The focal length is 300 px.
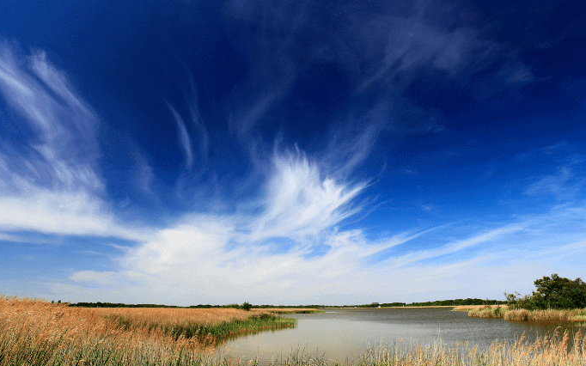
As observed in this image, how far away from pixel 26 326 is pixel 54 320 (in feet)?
6.71

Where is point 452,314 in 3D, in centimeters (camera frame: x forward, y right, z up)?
(5423, 2881, -2383)

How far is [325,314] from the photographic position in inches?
2686

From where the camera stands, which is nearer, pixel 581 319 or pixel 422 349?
pixel 422 349

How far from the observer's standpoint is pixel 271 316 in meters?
41.5

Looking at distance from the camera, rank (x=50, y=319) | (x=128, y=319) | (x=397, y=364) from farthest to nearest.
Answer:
(x=128, y=319)
(x=50, y=319)
(x=397, y=364)

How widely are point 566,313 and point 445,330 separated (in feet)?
61.0

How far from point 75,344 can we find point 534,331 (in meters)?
31.0

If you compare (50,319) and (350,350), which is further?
(350,350)

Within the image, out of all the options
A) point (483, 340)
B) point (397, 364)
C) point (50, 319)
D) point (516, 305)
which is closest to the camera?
point (397, 364)

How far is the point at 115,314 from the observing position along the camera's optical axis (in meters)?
24.4

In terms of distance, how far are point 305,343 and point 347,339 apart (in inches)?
139

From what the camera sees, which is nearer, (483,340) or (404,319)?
(483,340)

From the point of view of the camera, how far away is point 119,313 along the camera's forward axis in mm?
26269

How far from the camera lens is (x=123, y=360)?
7.70 meters

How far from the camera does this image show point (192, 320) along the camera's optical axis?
2258cm

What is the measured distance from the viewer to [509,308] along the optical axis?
40.7 meters

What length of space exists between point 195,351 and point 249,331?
18.6 m

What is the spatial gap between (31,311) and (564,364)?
43.2 ft

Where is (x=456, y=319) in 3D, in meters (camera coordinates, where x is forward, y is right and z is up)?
(40.96, 22.35, -18.59)

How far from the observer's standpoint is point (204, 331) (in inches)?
825

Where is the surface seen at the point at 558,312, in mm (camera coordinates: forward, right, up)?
(34188, 30378, -14828)

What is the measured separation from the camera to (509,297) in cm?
4331
